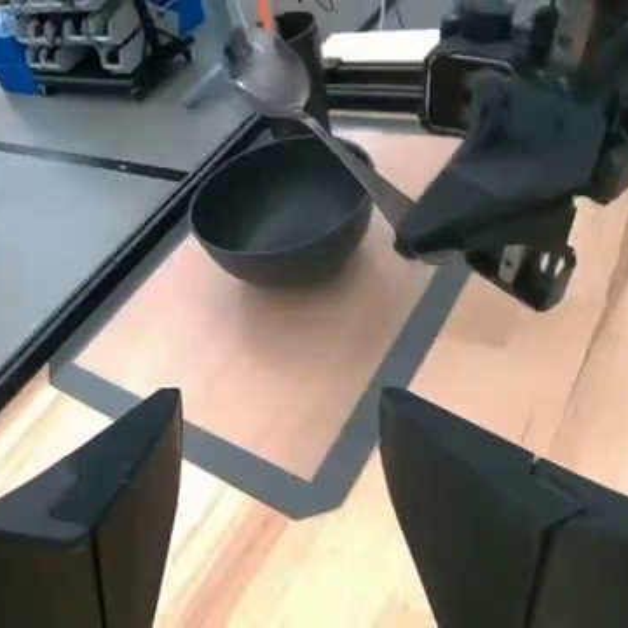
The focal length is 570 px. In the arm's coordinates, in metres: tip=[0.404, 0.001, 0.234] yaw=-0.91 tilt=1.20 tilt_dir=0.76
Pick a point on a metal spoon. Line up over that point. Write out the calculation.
Metal spoon: at (271, 74)
Spot straight below the gripper: below the image
Gap right in the image ≈ 0.004 m
Gap up in the image ≈ 0.229 m
Image right, in the arm's axes = (cos(yaw), sin(yaw)) = (cos(-0.91), sin(-0.91)) = (0.614, -0.790)
Image up, in the arm's axes = (-sin(yaw), cos(yaw)) = (0.790, 0.614)
Move = gap right × image right + gap up × image up = 0.004 × (0.614, -0.790) + 0.229 × (0.790, 0.614) = (0.183, 0.137) m
Target = tip + move = (0.404, 0.001) + (0.183, 0.137) = (0.587, 0.138) m
Distance to move = √(0.183² + 0.137²) = 0.229 m
Lined up before the move (within 0.02 m)? 0.229 ≥ 0.02, so no
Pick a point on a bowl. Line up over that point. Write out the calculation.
Bowl: at (278, 213)
Spot straight below the gripper: below the image
Gap right in the image ≈ -0.019 m
Gap up in the image ≈ 0.373 m
Image right, in the arm's axes = (cos(yaw), sin(yaw)) = (cos(-0.91), sin(-0.91)) = (0.614, -0.790)
Image up, in the arm's axes = (-sin(yaw), cos(yaw)) = (0.790, 0.614)
Move = gap right × image right + gap up × image up = -0.019 × (0.614, -0.790) + 0.373 × (0.790, 0.614) = (0.283, 0.244) m
Target = tip + move = (0.404, 0.001) + (0.283, 0.244) = (0.687, 0.245) m
Distance to move = √(0.283² + 0.244²) = 0.374 m
Lined up before the move (within 0.02 m)? 0.374 ≥ 0.02, so no
